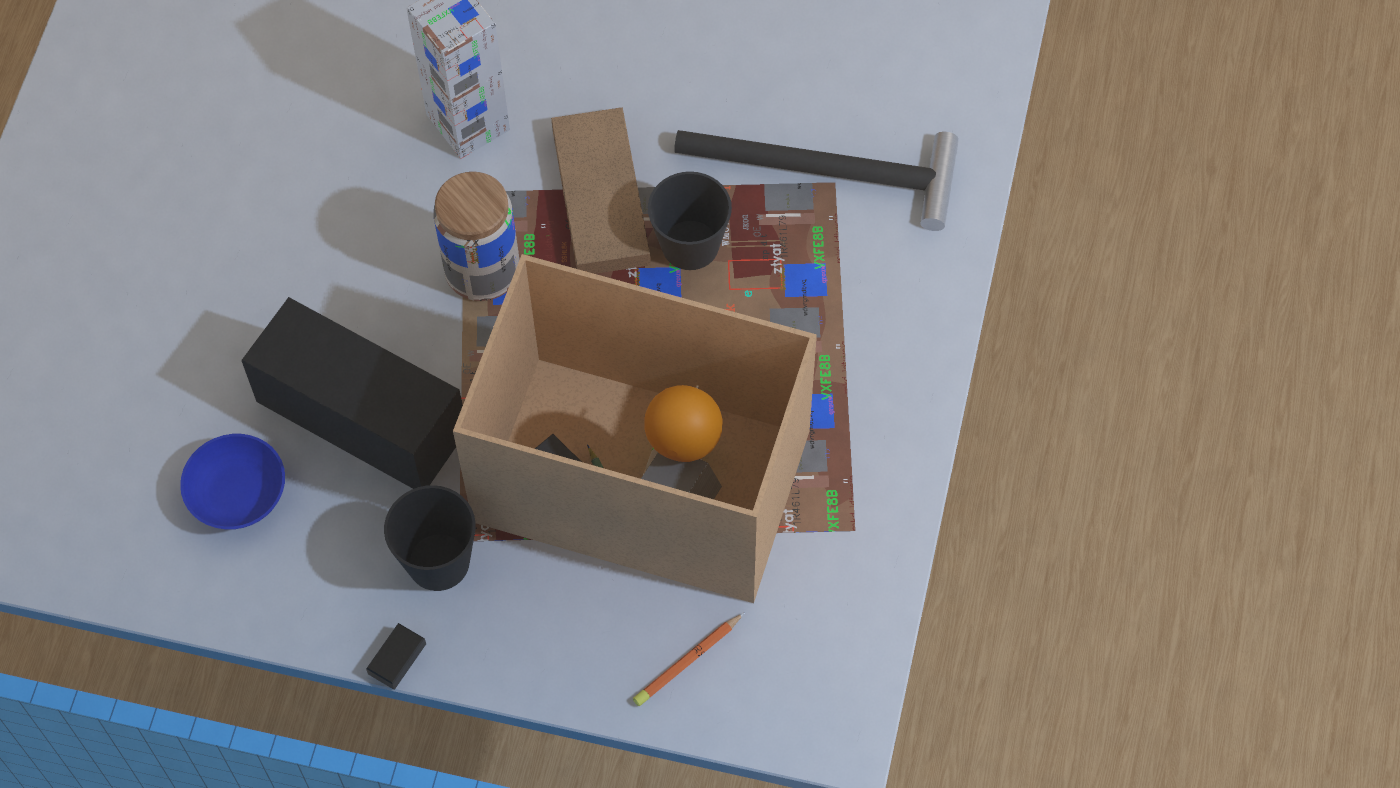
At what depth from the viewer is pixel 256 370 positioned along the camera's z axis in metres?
2.63

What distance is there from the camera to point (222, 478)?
8.787 ft

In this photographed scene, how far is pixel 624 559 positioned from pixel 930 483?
12.86 inches

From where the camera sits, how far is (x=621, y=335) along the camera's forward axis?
2624 mm

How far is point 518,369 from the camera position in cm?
264.8

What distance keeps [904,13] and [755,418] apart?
0.54 meters

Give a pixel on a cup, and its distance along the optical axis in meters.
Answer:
(431, 535), 2.648 meters

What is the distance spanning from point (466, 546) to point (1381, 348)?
1.65m

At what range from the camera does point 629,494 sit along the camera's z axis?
97.06 inches

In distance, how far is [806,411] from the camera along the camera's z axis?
2.61 m

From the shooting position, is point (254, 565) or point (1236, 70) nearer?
point (254, 565)

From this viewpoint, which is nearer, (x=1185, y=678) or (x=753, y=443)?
(x=753, y=443)

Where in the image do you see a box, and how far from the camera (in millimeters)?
(600, 191), 2797 millimeters

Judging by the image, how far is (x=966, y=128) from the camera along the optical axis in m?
2.86

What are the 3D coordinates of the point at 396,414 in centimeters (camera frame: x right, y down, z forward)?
(-30.4, 2.1, 260.3)

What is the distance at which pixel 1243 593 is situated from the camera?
3.51m

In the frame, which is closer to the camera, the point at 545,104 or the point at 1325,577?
the point at 545,104

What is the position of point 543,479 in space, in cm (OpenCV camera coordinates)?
(-15.0, 8.2, 249.8)

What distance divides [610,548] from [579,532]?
0.04 meters
